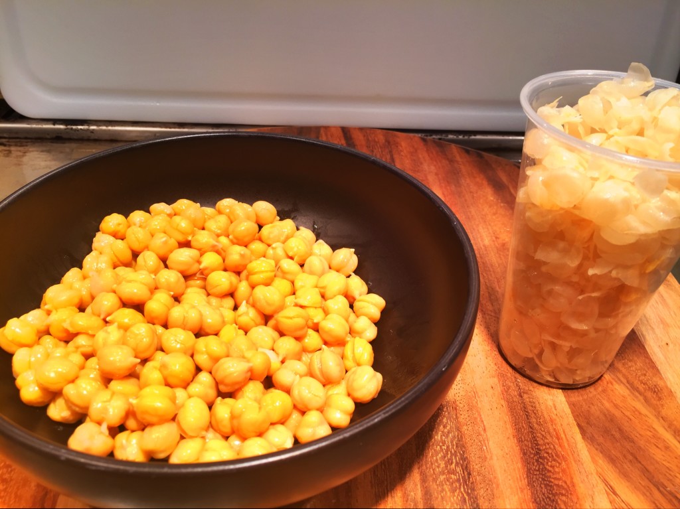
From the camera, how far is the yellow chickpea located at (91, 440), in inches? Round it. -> roughly 9 in
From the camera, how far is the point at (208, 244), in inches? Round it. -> roughly 12 in
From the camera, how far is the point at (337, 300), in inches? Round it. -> roughly 11 in
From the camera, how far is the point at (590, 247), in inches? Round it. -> roughly 9 in
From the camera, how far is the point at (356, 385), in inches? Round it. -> roughly 10 in
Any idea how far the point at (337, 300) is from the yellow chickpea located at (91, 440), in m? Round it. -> roughly 0.10 m
